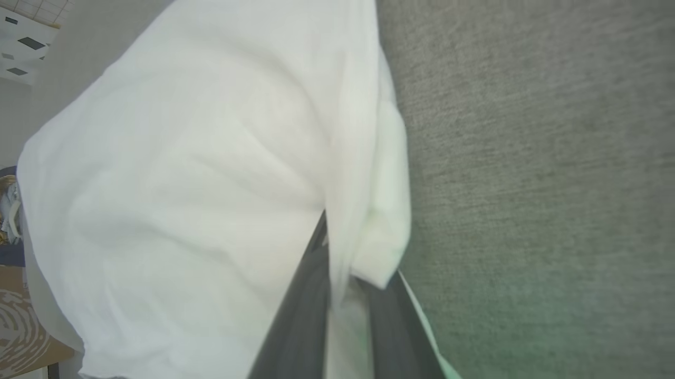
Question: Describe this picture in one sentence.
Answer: A dark gripper is at a fold of white cloth lying on a grey fabric-like surface, with a cardboard box at the lower left edge.

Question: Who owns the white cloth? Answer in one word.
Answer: Unknown

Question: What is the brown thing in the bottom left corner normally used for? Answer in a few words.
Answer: Packing and carrying things

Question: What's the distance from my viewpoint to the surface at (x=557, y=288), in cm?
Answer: 7.6 cm.

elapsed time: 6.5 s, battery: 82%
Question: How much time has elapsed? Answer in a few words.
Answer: 6.5 s

